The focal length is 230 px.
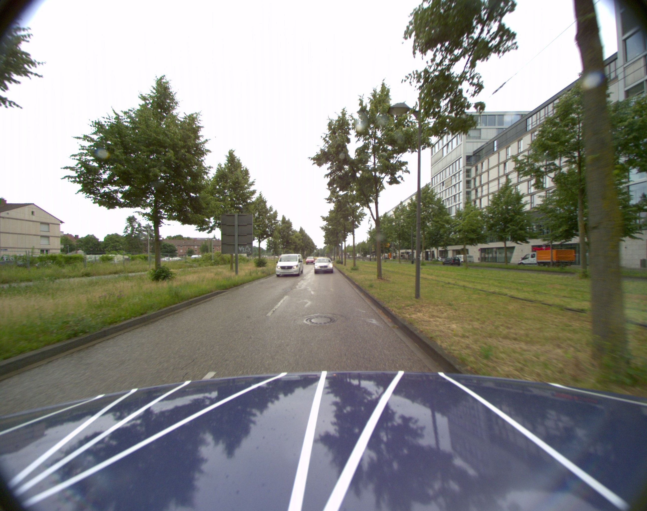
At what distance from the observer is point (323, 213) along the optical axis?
31.6 meters

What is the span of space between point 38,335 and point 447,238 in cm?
4937

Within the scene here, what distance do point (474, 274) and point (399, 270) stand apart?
5734mm

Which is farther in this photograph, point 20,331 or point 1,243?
point 1,243

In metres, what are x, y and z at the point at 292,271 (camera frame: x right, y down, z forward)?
(-2.52, 1.10, 18.02)

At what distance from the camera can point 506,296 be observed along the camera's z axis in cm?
802

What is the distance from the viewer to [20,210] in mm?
43876

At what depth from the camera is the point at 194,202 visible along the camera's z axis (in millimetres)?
13254

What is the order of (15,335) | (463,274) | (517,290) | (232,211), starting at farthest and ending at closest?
(232,211) → (463,274) → (517,290) → (15,335)

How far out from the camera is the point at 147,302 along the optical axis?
703cm

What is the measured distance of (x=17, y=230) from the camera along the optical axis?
43406 mm

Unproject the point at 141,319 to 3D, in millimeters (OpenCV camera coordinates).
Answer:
(-4707, 1583, 5842)

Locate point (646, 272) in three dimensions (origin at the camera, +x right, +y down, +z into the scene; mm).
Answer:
(24020, 1082, 16979)

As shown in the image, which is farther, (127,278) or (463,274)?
(463,274)

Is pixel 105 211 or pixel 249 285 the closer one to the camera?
pixel 105 211

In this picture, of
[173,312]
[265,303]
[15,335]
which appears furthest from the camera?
[265,303]

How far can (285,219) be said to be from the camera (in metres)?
52.0

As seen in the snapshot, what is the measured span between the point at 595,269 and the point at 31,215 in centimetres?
7588

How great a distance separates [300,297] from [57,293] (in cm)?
1008

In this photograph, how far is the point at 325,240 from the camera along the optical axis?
2428 inches

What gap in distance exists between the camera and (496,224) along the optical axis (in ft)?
104

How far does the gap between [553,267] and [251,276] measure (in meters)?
30.8

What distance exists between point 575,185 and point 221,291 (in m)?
20.6
